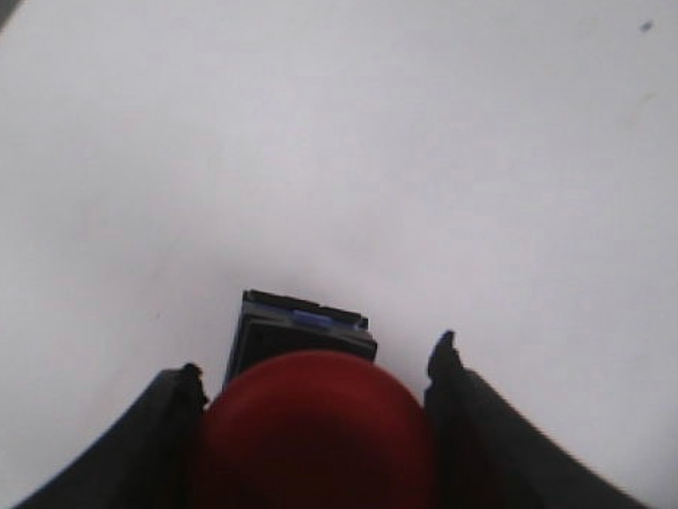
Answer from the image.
1. i need the depth for the point at column 504, row 503
Measure in mm. Roughly is fine. Return JSON.
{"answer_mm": 88}
2. At what distance from the camera does the point at column 303, row 255 appear? Measure in mm. Roughly is fine. Return JSON.
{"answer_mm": 230}
3. What is the true 3D distance from the point at column 526, row 211 to the point at column 504, row 503? Measure in mm. Roughly is fine. Return JSON.
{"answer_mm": 156}
4. What's the depth to the point at column 444, row 228? Measure in mm. Roughly is fine. Return JSON.
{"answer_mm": 231}
5. How far into the scene is the point at column 544, row 95, counting from the camera? Measure in mm. Roughly is fine. Return JSON.
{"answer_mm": 232}
